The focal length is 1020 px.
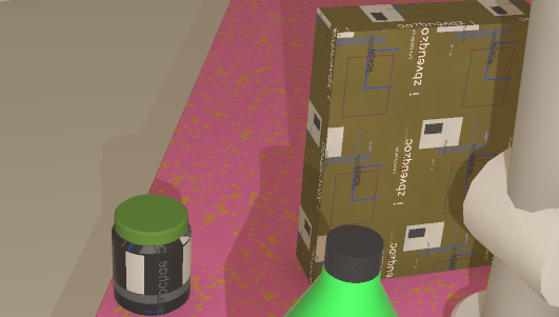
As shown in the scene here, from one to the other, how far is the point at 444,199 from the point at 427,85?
131 mm

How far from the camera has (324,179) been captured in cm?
93.0

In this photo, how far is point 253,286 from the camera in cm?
99.0

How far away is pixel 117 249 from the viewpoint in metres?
0.914

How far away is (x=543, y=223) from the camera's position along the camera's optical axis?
79.2 centimetres

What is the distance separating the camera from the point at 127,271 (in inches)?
36.05

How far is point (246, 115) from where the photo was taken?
1.296 metres

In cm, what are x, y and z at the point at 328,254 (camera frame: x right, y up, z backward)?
(2.5, -4.9, -51.9)

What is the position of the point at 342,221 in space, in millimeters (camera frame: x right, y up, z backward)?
(60, -60, -961)

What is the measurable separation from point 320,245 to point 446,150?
150 mm

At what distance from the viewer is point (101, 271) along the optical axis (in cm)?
235.5

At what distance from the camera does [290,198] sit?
1.133 metres

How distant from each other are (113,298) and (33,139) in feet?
6.480
